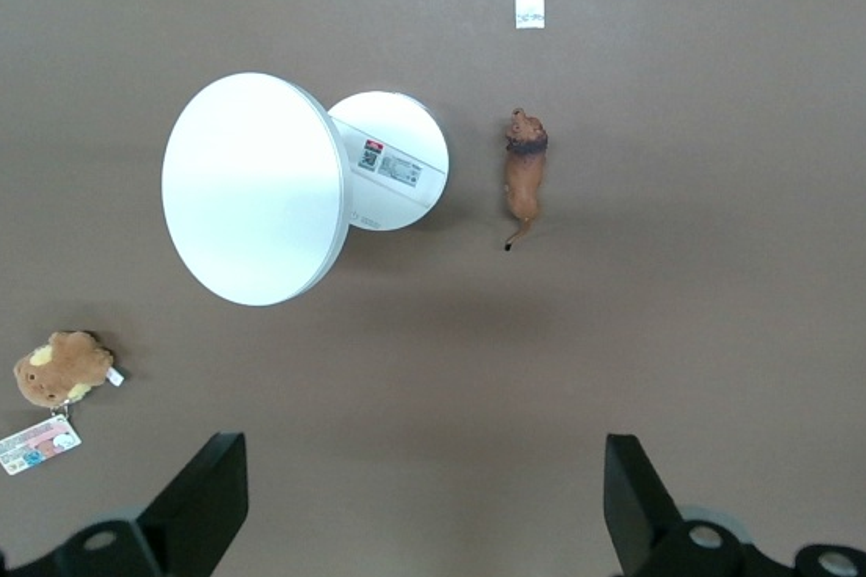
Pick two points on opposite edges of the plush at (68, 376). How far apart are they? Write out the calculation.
Real size ≈ 5.9 cm
Edge pixels: (43, 345), (84, 395)
Apparent size = √((84 − 43)² + (395 − 345)²) = 65 px
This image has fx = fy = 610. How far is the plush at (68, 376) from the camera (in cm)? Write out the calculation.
Distance from the camera = focal length × real size / apparent size = 610 × 5.9 / 65 = 55.4 cm
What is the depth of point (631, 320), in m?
0.57
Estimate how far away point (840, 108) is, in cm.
52.8
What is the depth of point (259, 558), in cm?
62.9
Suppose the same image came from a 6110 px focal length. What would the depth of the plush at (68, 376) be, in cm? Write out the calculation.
Distance from the camera = focal length × real size / apparent size = 6110 × 5.9 / 65 = 554.6 cm
